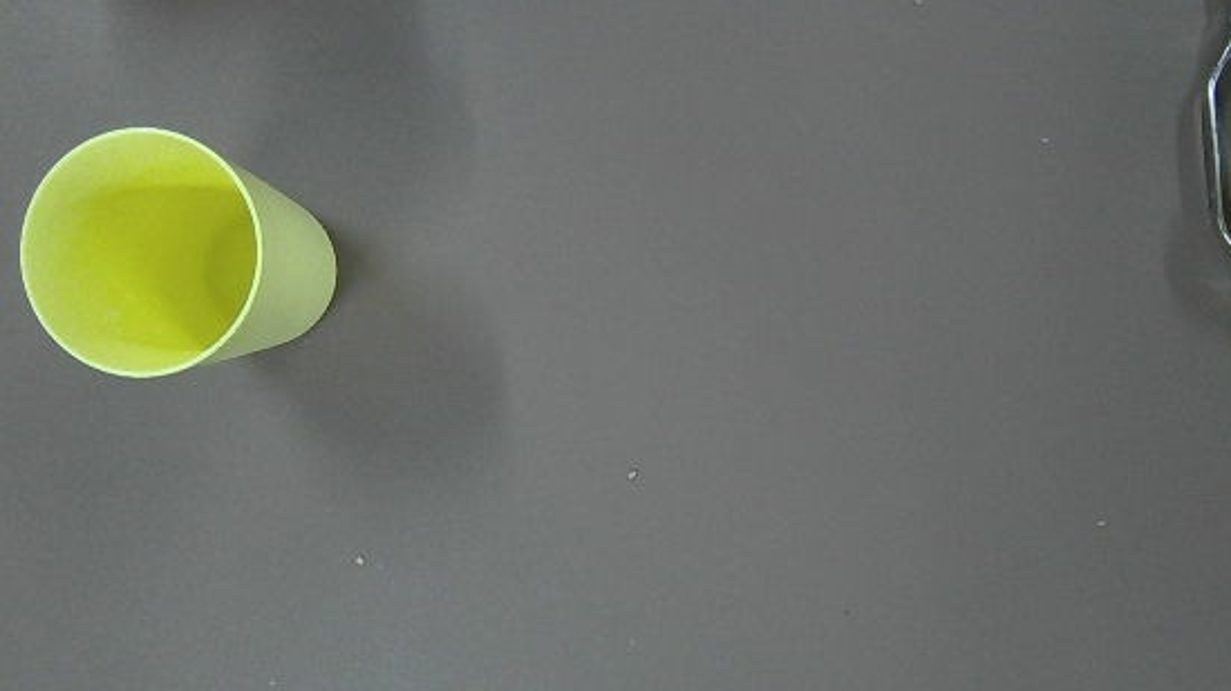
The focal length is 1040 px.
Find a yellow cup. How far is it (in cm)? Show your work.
Location: (166, 262)
Edges: (106, 370), (231, 166)
Apparent span = √((231 − 106)² + (370 − 166)²) = 239 px
Real span ≈ 8.3 cm
Depth = focal length × real span ÷ apparent span = 1040 × 8.3 ÷ 239 = 36.1 cm
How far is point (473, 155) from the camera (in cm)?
39.4
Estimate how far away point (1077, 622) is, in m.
0.385
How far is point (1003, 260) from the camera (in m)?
0.386
